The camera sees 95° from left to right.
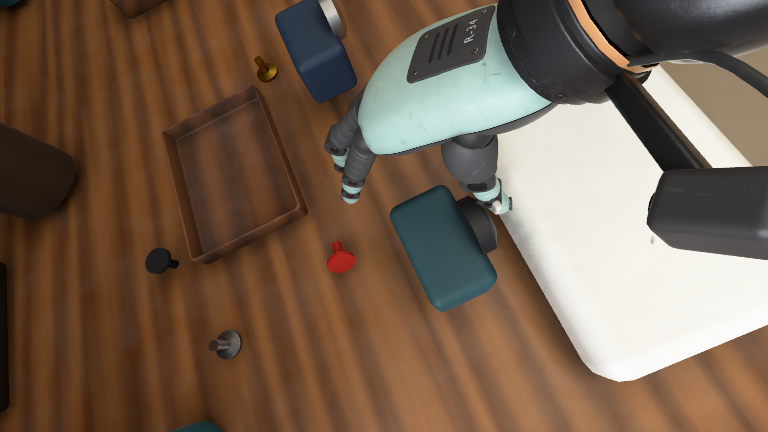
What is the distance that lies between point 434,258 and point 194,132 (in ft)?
1.192

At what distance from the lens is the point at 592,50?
111 millimetres

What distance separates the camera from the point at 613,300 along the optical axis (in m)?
0.250

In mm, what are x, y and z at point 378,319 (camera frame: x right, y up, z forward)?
(-5, -99, 336)

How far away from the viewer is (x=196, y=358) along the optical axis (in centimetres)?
35.9

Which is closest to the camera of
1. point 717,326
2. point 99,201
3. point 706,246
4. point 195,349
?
point 706,246

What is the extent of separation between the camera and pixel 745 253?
84mm

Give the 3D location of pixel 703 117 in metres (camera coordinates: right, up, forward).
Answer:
(0.253, 0.078, 0.278)

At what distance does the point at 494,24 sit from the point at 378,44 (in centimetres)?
32.3

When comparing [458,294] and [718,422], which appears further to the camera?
[718,422]

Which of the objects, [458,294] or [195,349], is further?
[195,349]

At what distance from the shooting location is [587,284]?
256mm

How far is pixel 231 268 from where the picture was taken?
38.2 cm

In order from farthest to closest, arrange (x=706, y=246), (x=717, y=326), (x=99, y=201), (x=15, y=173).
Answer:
(x=99, y=201), (x=15, y=173), (x=717, y=326), (x=706, y=246)

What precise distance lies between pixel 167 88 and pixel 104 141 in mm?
110

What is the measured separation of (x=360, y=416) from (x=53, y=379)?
34.6cm

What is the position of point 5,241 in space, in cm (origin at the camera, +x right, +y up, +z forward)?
(-49.1, -3.3, 45.6)

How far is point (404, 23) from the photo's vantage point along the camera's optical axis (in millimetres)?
439

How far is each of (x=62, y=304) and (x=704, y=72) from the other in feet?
5.858

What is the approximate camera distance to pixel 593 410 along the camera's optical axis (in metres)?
0.282

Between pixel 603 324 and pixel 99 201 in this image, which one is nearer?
pixel 603 324

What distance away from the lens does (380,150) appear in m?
0.186

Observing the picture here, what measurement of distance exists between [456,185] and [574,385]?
0.666 ft
